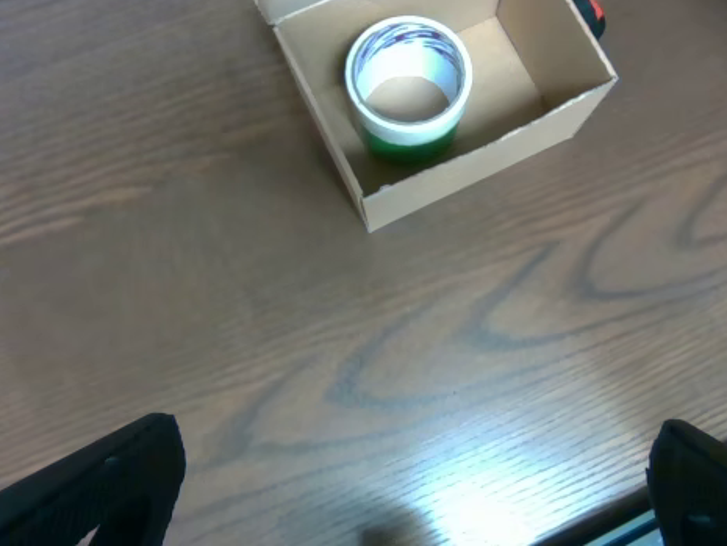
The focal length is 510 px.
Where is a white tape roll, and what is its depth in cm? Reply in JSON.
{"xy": [407, 46], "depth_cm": 38.8}
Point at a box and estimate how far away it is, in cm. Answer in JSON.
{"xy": [546, 77], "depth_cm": 41.5}
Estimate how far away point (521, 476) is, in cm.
38.7
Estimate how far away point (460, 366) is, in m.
0.400
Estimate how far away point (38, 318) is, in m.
0.400
